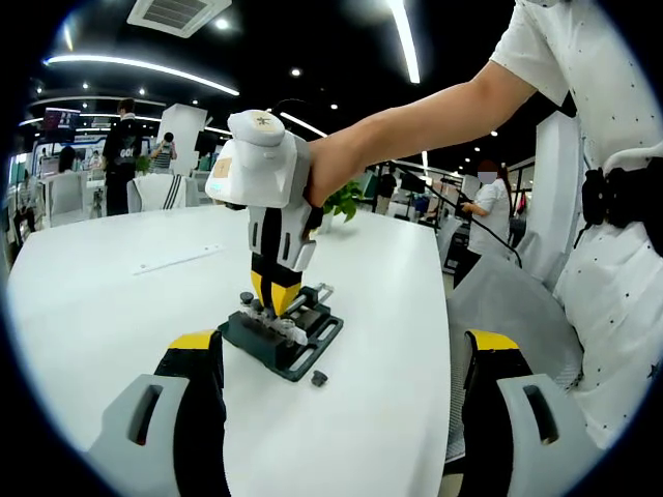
* **range offset pixel (390, 279) behind pixel (177, 295):** 27.7 centimetres
* **pixel (253, 368) z distance from camera:** 21.6 centimetres
* **viewer distance to pixel (470, 173):** 494.3 centimetres
* **pixel (526, 230) depth value:** 164.9 centimetres
